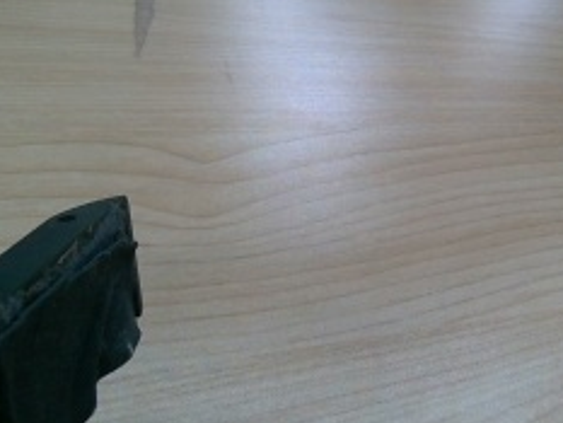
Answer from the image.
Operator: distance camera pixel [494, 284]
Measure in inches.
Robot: 6.0
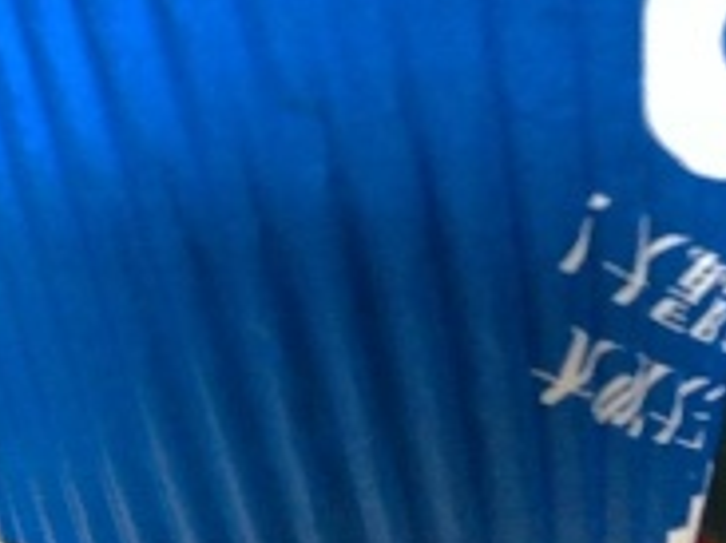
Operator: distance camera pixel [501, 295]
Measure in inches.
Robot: 2.1
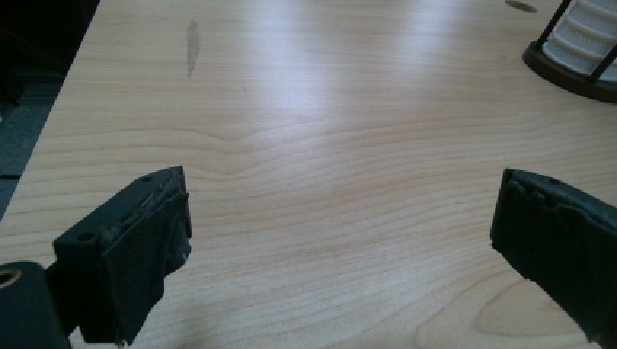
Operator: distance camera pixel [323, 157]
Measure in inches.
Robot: 6.9
